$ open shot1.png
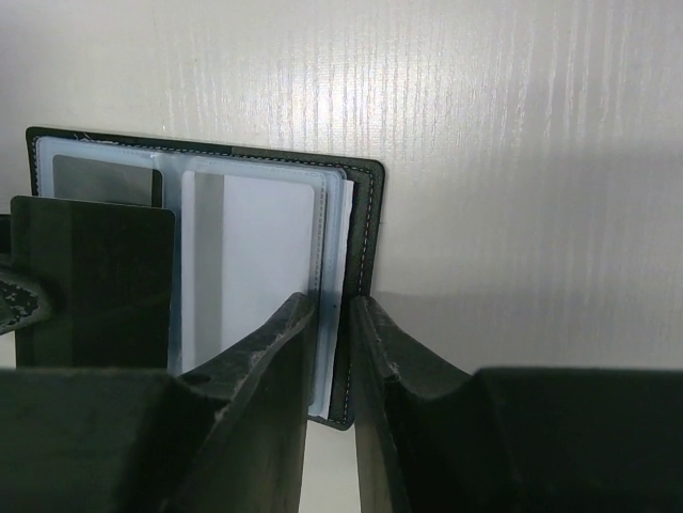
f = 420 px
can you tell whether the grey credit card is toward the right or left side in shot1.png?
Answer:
left
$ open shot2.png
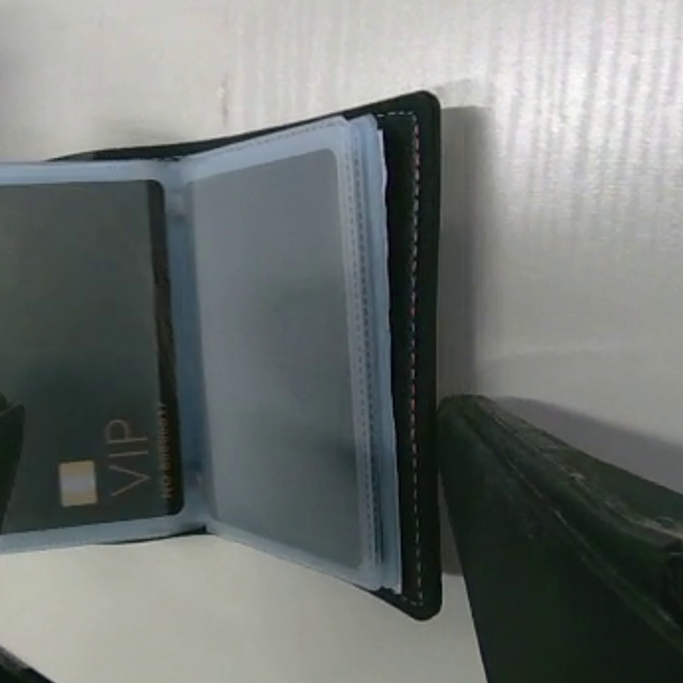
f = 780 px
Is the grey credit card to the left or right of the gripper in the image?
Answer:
left
